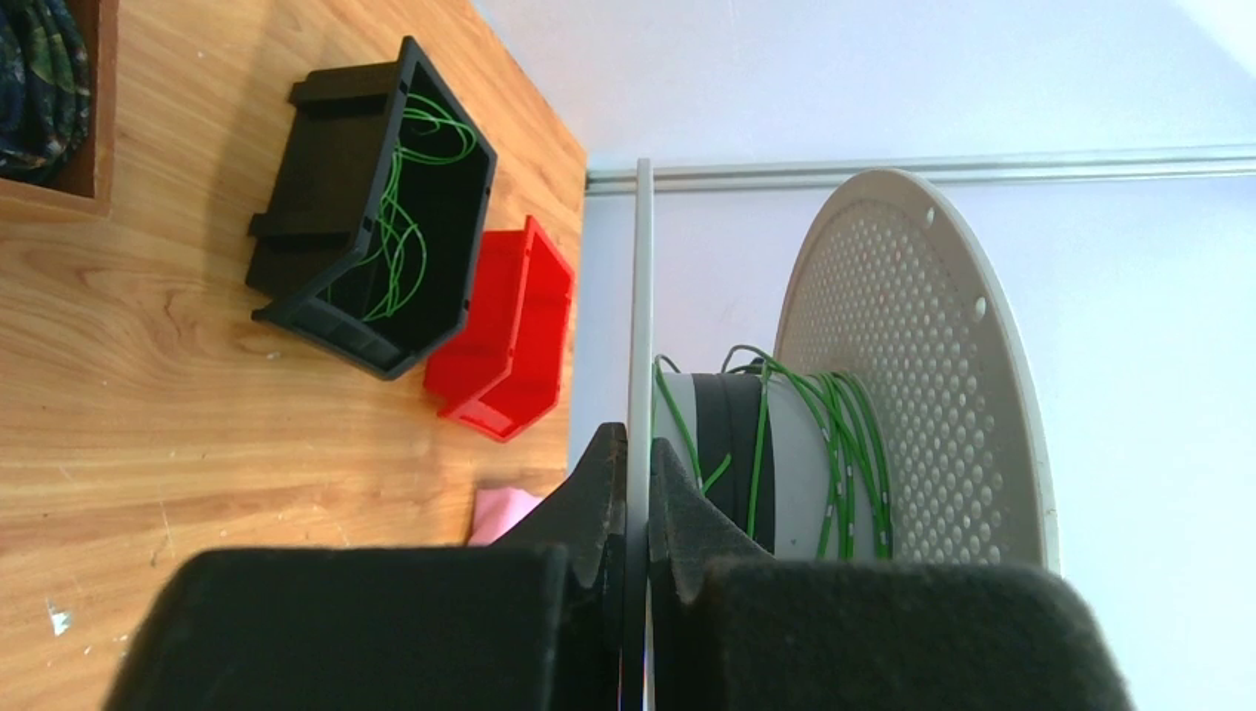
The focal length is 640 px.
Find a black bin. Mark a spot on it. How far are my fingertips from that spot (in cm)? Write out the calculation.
Where the fingertips would meet: at (636, 441), depth: about 14.9 cm
Black bin: at (325, 277), depth: about 33.5 cm
Forward = object depth - fingertip depth = 33.5 - 14.9 = 18.6 cm
Right of the fingertips: about -16.5 cm
Down from the fingertips: about -6.3 cm
Distance = sqrt(forward^2 + right^2 + down^2) = sqrt(18.6^2 + (-16.5)^2 + (-6.3)^2) = 25.6 cm
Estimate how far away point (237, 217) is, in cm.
35.2
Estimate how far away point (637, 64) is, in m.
0.685
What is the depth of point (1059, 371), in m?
0.845
